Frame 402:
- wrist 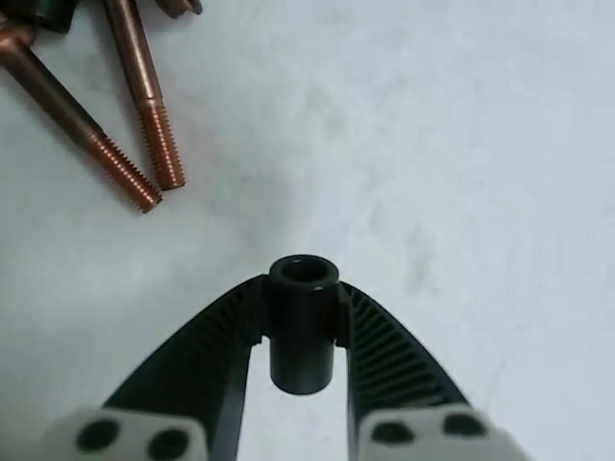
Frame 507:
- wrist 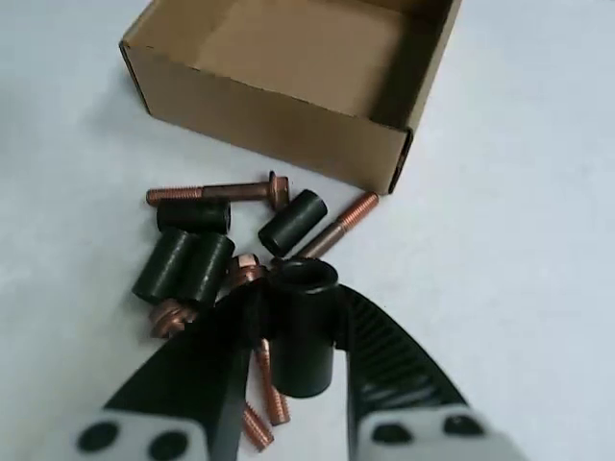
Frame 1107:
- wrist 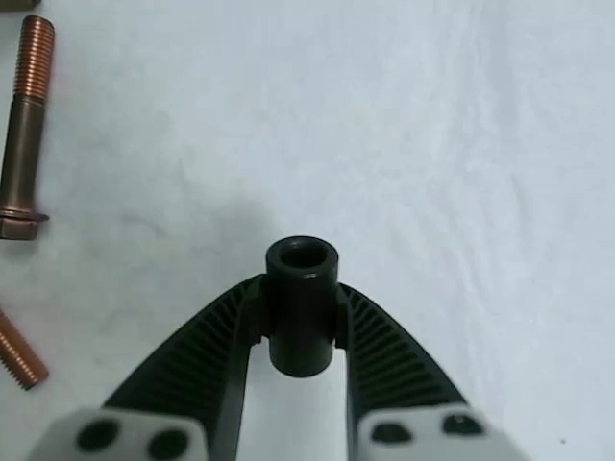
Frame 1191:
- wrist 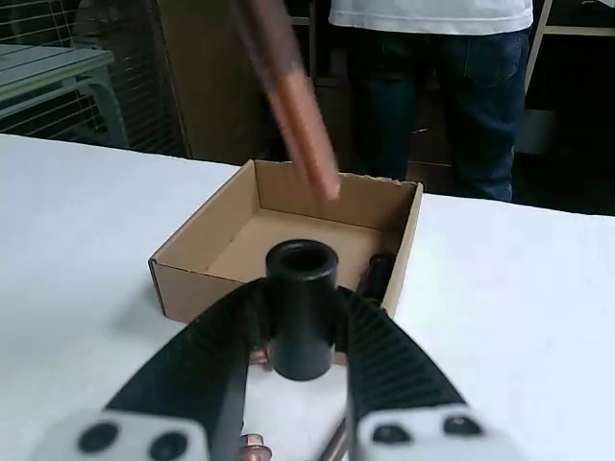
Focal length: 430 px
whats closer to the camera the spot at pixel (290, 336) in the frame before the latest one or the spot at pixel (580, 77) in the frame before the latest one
The spot at pixel (290, 336) in the frame before the latest one.

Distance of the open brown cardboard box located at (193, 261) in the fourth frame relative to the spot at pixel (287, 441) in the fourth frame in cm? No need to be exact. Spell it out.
Sixteen centimetres.

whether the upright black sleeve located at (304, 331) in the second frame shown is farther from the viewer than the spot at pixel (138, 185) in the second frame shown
No.

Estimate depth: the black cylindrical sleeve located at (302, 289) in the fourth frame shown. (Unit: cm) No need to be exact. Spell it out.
Twelve centimetres.

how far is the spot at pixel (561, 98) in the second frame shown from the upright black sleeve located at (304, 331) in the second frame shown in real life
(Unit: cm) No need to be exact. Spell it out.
Twenty-five centimetres.

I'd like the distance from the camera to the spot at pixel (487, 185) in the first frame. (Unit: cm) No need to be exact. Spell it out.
Sixteen centimetres.

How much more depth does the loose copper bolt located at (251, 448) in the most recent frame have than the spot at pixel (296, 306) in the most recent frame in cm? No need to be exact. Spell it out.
Ten centimetres.

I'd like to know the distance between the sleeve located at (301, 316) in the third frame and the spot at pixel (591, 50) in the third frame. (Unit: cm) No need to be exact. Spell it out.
Thirteen centimetres.

